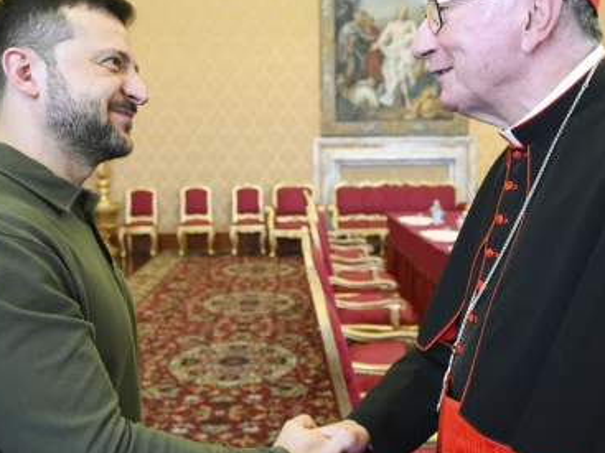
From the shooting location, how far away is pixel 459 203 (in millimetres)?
10920

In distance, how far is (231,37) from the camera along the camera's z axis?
1172cm

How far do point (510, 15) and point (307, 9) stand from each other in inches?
429

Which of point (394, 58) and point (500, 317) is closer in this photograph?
point (500, 317)

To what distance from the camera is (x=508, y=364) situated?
1.09 metres

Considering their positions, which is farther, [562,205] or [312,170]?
[312,170]

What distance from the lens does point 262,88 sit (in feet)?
38.6

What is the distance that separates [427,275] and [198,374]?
1.86m

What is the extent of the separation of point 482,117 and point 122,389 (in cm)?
90

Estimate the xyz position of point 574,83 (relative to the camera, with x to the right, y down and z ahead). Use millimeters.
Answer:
(498, -263, 1236)

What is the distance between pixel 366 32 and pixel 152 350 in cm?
752

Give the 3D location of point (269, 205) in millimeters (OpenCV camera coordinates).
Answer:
(-538, -361, 11794)

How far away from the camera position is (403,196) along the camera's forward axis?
1104 cm

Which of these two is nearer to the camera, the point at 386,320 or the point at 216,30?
the point at 386,320

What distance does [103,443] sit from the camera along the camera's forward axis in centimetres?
106

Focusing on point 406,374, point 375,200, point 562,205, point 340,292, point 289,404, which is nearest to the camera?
point 562,205

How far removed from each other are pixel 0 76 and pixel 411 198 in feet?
32.6

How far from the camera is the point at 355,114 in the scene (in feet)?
38.3

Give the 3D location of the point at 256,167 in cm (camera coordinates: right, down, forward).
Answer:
(-76, -100, 1188)

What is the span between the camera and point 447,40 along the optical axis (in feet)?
4.26

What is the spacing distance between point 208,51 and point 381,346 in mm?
8878

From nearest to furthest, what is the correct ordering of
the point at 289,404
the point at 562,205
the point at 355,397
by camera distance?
the point at 562,205 → the point at 355,397 → the point at 289,404

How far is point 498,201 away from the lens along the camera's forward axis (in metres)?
1.45
